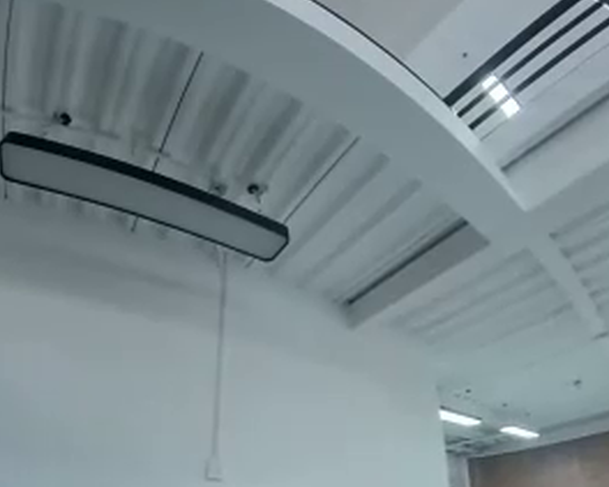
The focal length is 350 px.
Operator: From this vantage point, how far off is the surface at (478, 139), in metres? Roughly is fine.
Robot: approx. 1.76 m
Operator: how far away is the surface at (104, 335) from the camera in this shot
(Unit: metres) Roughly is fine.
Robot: approx. 1.40 m
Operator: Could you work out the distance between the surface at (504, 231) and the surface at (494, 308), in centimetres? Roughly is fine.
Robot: approx. 122 cm
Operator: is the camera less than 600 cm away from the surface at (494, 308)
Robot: yes
